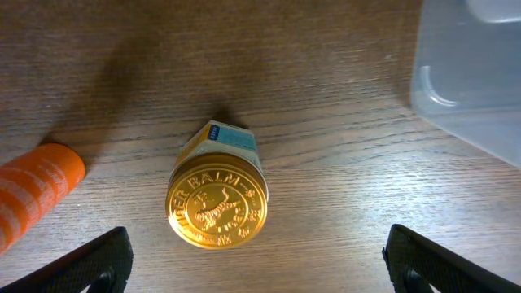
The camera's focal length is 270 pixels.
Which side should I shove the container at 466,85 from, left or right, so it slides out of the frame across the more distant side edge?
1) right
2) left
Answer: 1
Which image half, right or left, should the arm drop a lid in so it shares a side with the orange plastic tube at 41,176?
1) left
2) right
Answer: 1
